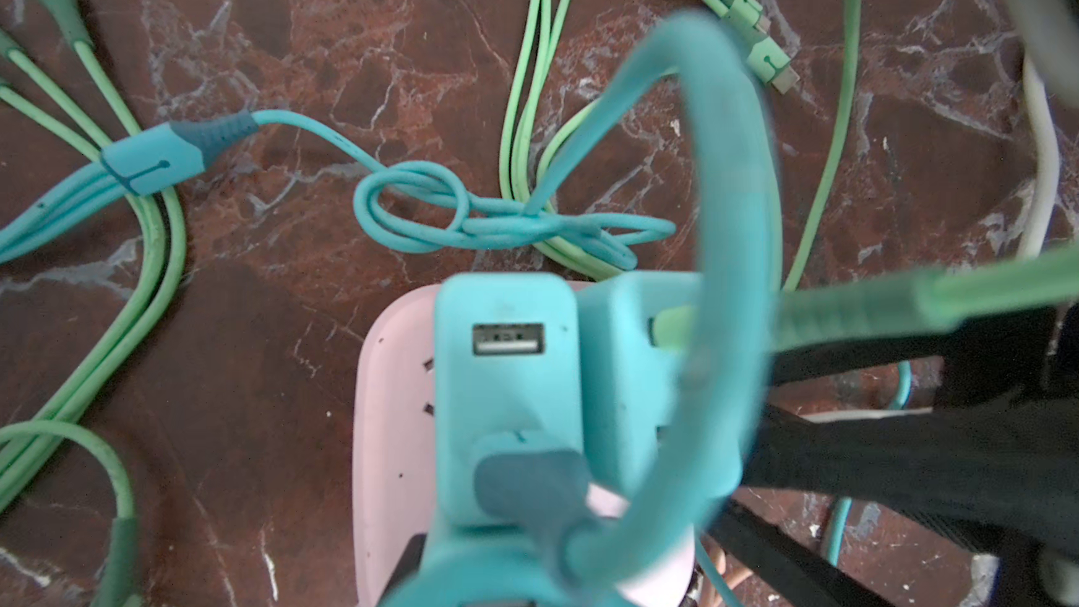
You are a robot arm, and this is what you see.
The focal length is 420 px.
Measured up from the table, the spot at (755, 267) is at 10.9 cm.
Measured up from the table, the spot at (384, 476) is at 3.1 cm.
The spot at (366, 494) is 3.0 cm above the table.
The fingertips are 4.9 cm off the table.
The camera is 14.7 cm above the table.
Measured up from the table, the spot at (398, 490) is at 3.1 cm.
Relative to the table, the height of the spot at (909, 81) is 0.0 cm.
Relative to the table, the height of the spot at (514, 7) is 0.0 cm.
